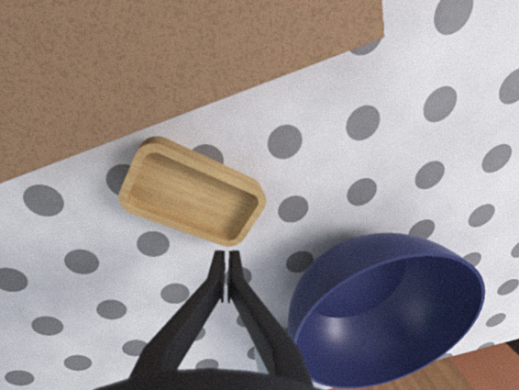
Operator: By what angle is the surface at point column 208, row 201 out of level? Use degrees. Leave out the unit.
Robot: 0
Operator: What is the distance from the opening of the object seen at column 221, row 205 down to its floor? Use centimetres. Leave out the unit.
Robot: 0.9
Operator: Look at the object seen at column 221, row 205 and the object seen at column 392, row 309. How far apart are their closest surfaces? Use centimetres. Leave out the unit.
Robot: 4.7
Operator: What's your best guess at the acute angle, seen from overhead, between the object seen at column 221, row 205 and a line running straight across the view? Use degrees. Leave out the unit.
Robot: 31
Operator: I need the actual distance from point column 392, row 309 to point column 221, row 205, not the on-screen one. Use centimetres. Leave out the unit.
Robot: 17.4
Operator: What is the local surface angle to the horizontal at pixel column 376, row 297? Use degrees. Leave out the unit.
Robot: 0
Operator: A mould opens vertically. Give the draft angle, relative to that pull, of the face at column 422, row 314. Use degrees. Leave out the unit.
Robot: 27
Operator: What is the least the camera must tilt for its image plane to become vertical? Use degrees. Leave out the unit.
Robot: 59
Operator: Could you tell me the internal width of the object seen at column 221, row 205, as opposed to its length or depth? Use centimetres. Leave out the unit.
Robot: 3.5
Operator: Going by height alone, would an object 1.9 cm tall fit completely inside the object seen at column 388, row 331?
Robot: Yes
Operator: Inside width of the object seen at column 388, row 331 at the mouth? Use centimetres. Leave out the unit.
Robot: 12.2
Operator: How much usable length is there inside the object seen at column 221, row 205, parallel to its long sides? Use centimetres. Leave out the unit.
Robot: 6.7
